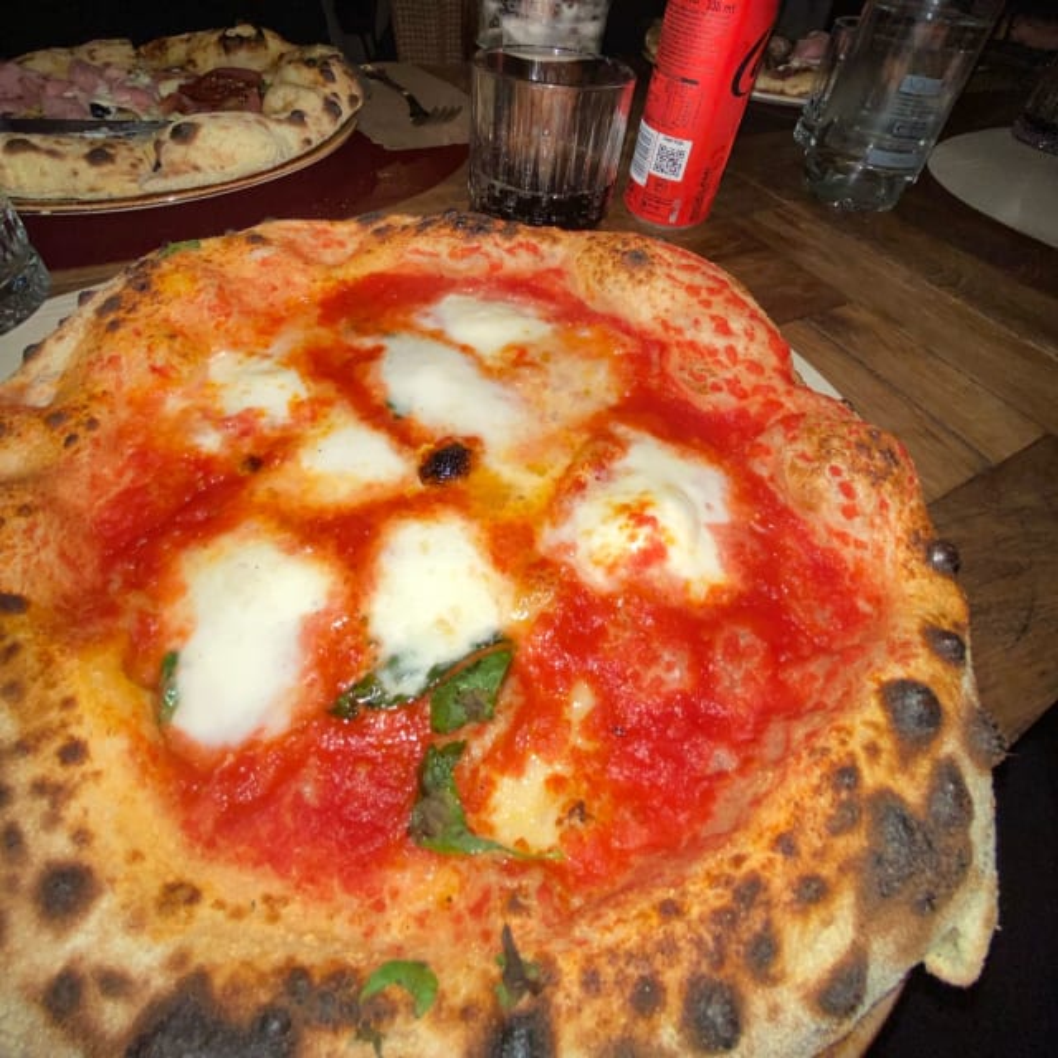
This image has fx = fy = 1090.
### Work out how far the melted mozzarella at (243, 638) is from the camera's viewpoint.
13.6 inches

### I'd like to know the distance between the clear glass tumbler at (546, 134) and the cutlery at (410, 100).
7.1 inches

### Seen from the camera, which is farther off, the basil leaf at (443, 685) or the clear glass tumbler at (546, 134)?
the clear glass tumbler

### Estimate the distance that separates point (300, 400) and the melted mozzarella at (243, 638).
4.0 inches

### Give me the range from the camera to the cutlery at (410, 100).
29.1 inches

